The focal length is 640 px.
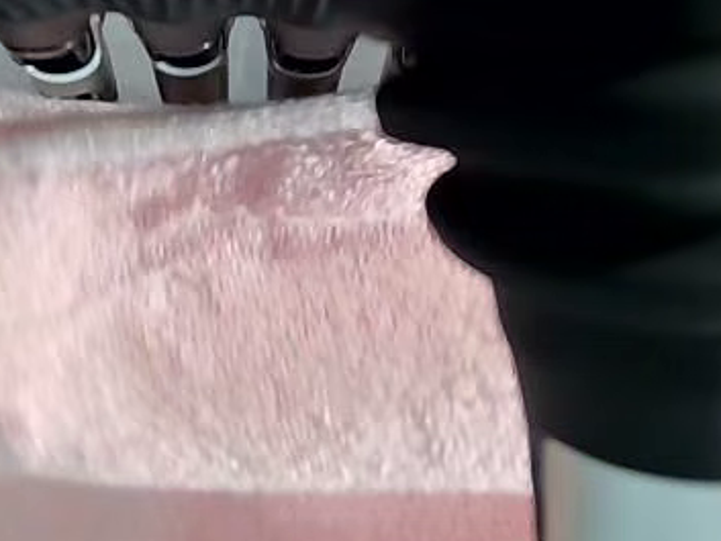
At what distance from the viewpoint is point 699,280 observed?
63 millimetres

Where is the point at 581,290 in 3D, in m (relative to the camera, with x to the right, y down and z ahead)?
(0.021, 0.002, 0.068)

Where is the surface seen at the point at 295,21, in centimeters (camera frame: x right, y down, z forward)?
(-0.8, -3.1, 8.1)

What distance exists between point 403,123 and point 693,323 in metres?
0.036

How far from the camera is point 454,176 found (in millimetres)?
78

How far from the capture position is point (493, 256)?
7.4 centimetres

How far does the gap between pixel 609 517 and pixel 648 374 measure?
24mm

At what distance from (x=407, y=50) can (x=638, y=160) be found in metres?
0.026

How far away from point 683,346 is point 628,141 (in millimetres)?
21

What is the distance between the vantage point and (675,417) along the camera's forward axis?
0.070 meters

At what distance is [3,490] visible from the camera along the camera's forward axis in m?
0.193

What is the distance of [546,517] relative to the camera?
98 mm

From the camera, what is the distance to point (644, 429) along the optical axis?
7.2cm

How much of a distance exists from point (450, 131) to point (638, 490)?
1.81 inches

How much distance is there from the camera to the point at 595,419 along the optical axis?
0.076 metres

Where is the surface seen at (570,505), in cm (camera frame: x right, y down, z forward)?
(2.7, 3.1, 8.8)

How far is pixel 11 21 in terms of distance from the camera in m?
0.086

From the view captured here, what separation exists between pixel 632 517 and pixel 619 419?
0.050 feet
